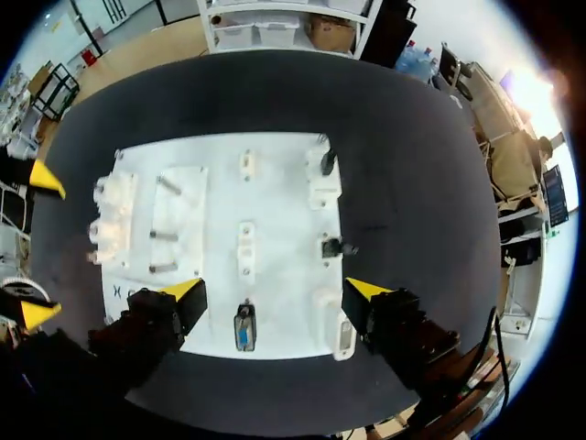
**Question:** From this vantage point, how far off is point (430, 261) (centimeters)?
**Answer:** About 19.4 centimeters from the camera.

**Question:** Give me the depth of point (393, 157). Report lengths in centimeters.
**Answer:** It's about 22.3 centimeters away.

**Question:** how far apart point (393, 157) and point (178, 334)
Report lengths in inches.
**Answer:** About 11.2 inches apart.

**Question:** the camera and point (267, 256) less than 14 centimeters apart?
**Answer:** Nope

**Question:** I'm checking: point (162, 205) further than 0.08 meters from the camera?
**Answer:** Yep

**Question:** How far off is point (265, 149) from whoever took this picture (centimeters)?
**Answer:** About 20.8 centimeters.

